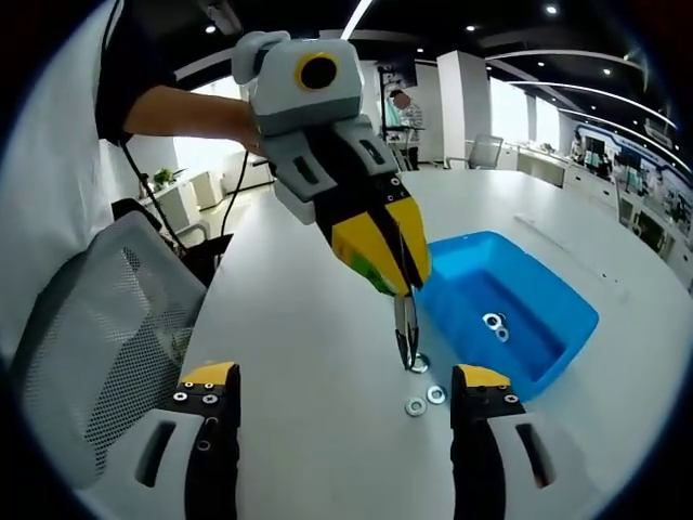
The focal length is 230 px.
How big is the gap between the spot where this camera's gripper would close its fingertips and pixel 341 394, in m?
0.044

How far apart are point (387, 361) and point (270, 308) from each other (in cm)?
13.8

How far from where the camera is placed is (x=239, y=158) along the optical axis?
3.745m

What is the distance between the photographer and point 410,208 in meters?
0.123

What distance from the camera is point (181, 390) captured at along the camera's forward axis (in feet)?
0.294

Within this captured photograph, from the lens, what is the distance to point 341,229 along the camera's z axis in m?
0.111

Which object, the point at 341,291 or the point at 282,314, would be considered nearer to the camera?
the point at 282,314

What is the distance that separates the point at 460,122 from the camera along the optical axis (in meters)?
3.121

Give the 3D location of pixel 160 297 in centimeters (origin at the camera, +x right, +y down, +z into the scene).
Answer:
(-23.3, 4.1, 21.4)

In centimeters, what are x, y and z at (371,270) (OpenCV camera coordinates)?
(1.2, 0.3, 11.2)

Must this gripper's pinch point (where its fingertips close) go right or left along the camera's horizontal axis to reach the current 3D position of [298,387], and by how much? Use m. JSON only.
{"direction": "left", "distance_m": 0.042}

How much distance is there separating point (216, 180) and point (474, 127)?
492.3 centimetres

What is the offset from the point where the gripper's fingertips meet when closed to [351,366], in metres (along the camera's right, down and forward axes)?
(-0.001, 0.020, 0.046)

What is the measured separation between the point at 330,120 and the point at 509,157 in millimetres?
3180

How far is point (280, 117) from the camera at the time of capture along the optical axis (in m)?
0.117

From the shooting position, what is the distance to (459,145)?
337.2 centimetres

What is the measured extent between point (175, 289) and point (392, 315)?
0.881ft

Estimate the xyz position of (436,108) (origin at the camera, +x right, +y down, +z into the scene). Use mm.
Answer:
(1773, -3099, 3526)

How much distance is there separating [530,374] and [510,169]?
3147 millimetres

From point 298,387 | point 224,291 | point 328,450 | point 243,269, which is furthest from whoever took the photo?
point 243,269

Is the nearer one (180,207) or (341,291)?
(341,291)

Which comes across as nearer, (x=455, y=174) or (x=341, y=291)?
(x=341, y=291)

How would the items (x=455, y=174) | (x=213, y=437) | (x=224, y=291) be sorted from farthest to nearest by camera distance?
1. (x=455, y=174)
2. (x=224, y=291)
3. (x=213, y=437)

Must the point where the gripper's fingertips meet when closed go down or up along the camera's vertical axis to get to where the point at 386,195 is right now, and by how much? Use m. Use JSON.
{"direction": "up", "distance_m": 0.101}

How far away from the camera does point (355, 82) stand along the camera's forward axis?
116 mm

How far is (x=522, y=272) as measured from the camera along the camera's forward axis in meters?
0.191

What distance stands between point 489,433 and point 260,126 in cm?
20.9
